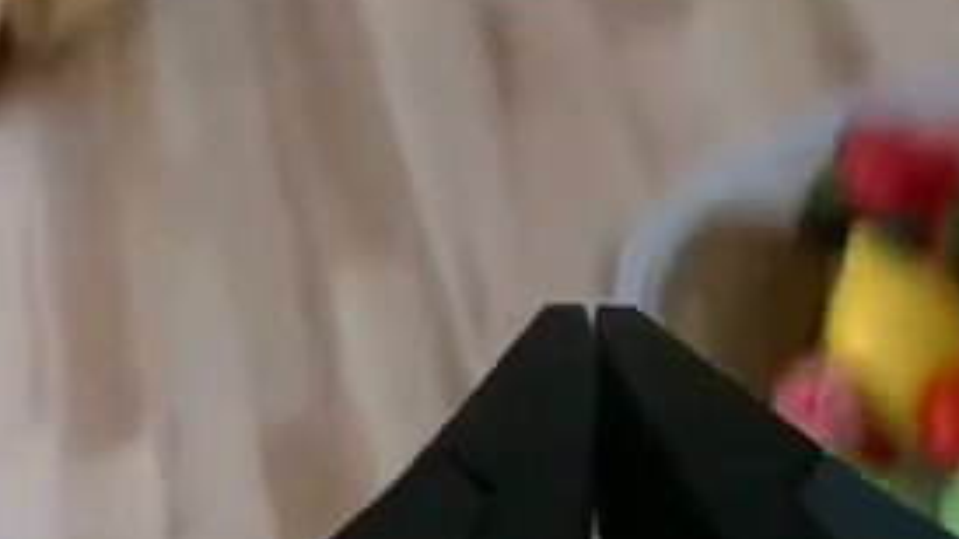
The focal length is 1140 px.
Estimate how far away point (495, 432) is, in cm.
7.7
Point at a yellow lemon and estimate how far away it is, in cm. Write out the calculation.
Position in the image: (901, 316)
Edges: (855, 391), (929, 256)
Apparent span = sqrt((929 - 855)^2 + (391 - 256)^2) = 154 px
Real span: about 4.6 cm
Distance = focal length * real span / apparent span = 1140 * 4.6 / 154 = 34.1 cm
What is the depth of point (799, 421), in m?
0.319
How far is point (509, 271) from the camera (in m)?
0.413
